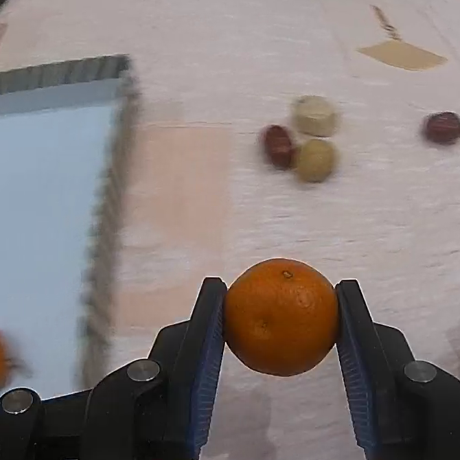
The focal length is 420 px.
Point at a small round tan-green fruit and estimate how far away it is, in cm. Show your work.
Position in the image: (316, 161)
Edge pixels: (315, 139), (315, 182)
Span in pixels = 182 - 139 = 43 px
True span ≈ 2.4 cm
Distance from the camera = focal length × true span / span in pixels = 420 × 2.4 / 43 = 23.4 cm
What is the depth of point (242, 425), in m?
0.163
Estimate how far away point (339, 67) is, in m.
0.311
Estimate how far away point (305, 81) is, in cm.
29.9
